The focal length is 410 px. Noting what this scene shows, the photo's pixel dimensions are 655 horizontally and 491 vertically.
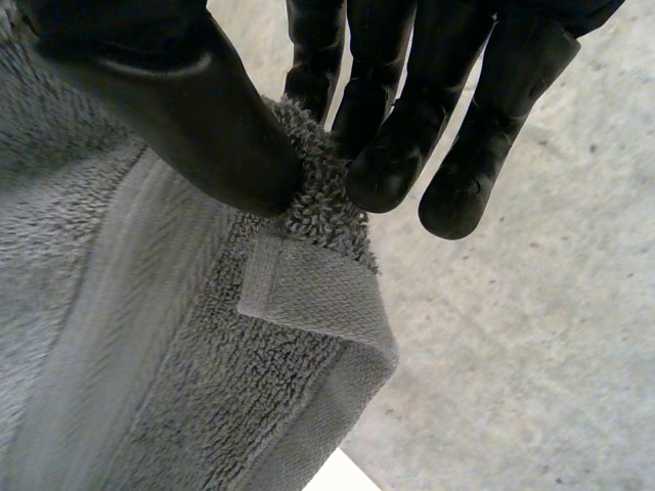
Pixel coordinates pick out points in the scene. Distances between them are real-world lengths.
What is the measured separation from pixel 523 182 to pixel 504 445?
15.24 inches

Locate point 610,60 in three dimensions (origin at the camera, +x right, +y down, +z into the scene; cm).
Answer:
(38.6, -24.4, 53.8)

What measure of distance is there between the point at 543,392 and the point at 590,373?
0.066 m

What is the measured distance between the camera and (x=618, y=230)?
0.540m

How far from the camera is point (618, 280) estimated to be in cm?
54.2

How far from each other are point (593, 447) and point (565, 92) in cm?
49.6

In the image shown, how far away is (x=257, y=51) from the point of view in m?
0.694

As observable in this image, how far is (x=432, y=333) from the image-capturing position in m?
0.618

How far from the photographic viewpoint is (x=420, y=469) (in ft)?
2.060

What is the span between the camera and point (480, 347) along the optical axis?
0.598 metres

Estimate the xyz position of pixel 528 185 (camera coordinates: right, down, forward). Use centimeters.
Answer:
(29.2, -8.1, 57.2)

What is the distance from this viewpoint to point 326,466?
1.994 feet

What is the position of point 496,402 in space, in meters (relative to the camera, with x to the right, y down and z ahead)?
(0.256, 0.238, 0.593)

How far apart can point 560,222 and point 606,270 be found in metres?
0.087

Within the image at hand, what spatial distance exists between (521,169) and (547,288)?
174 millimetres

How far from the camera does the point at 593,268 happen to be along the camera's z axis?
0.551m

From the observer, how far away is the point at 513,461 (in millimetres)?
588

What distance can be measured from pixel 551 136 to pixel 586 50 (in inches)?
4.84
